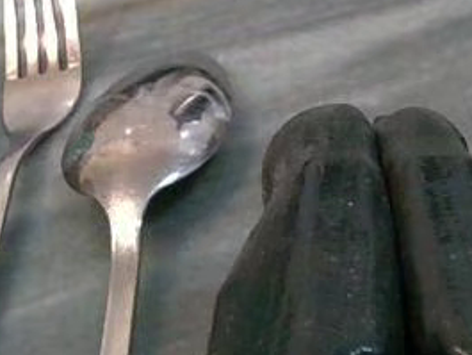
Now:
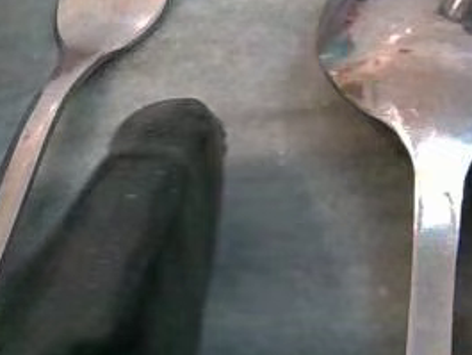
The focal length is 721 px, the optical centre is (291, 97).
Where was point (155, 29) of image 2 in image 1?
[75, 111]
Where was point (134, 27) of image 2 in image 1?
[59, 112]
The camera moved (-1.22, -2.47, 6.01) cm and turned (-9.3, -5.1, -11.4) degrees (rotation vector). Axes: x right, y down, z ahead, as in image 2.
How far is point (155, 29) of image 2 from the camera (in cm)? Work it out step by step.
In image 1: (75, 111)
Lens distortion: small
Without the rotation = (75, 111) rotated by (9.3, 5.1, 11.4) degrees = (153, -42)
Parallax in y = -42 - 29 = -71 px
Pixels from centre = -42 - 97 = -139 px
Depth = (focal length · move down - pixels from centre · move ahead) / parallax = (721 · (-2.47) - (-139) · 6.01) / (-71) = (-1780.87 - (-835.39)) / (-71) = -945.48 / (-71) = 13.3 cm
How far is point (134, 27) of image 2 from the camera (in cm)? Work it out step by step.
In image 1: (59, 112)
Lens distortion: small
Without the rotation = (59, 112) rotated by (9.3, 5.1, 11.4) degrees = (138, -44)
Parallax in y = -44 - 27 = -71 px
Pixels from centre = -44 - 97 = -141 px
Depth = (focal length · move down - pixels from centre · move ahead) / parallax = (721 · (-2.47) - (-141) · 6.01) / (-71) = (-1780.87 - (-847.41)) / (-71) = -933.46 / (-71) = 13.1 cm
